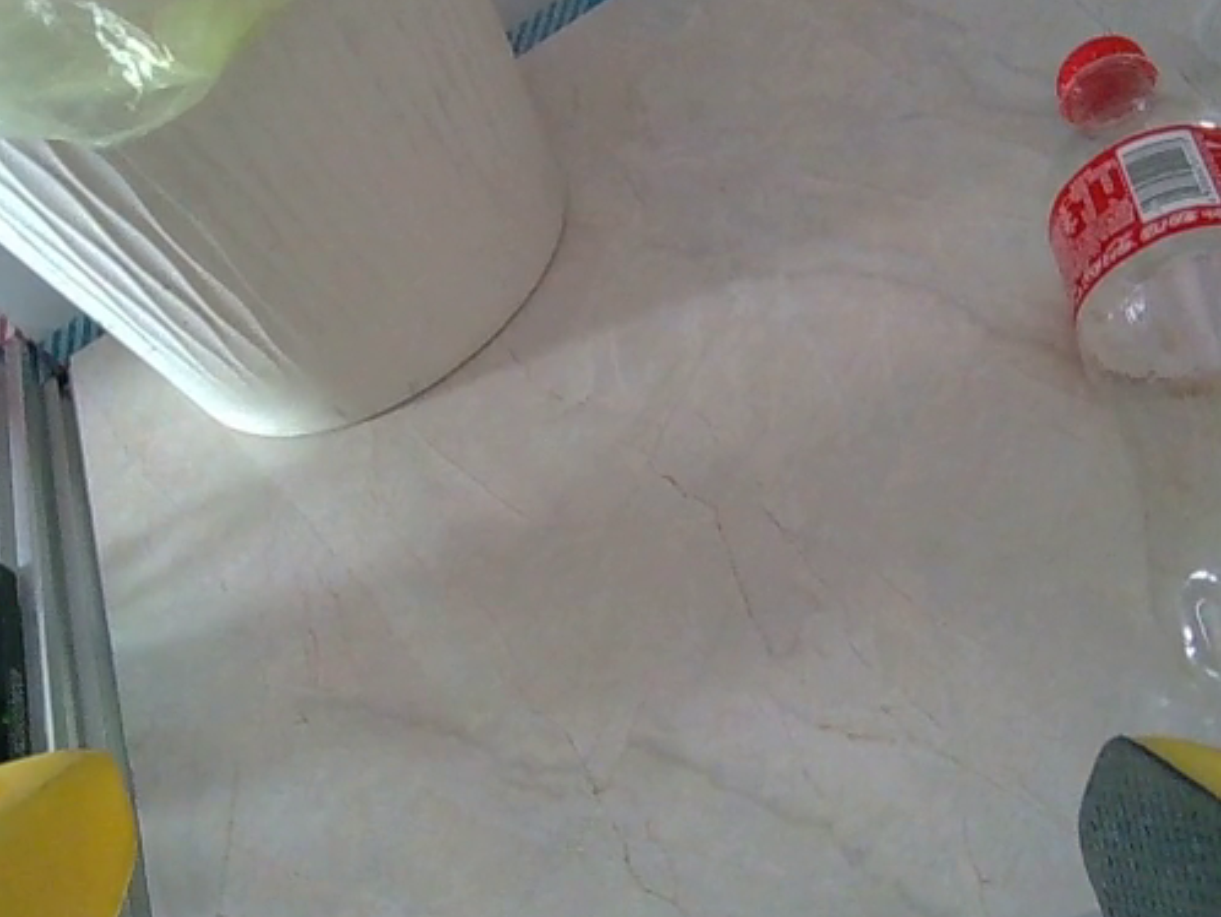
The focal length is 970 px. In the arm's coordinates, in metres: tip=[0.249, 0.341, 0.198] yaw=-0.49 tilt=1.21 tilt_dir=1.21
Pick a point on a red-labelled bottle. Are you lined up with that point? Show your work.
Red-labelled bottle: pixel (1180, 248)
Spot straight below the gripper: below the image
Gap right in the image ~ 0.125 m
Gap up in the image ~ 0.173 m
Image right, in the arm's axes = (cos(yaw), sin(yaw)) = (cos(-0.49), sin(-0.49)) = (0.882, -0.471)
Image up, in the arm's axes = (-sin(yaw), cos(yaw)) = (0.471, 0.882)
Move = gap right * image right + gap up * image up = 0.125 * (0.882, -0.471) + 0.173 * (0.471, 0.882) = (0.192, 0.094) m
Target = tip + move = (0.249, 0.341) + (0.192, 0.094) = (0.441, 0.435) m
Distance to move = sqrt(0.192**2 + 0.094**2) = 0.214 m
Lined up (within 0.02 m)? 0.214 >= 0.02, so no
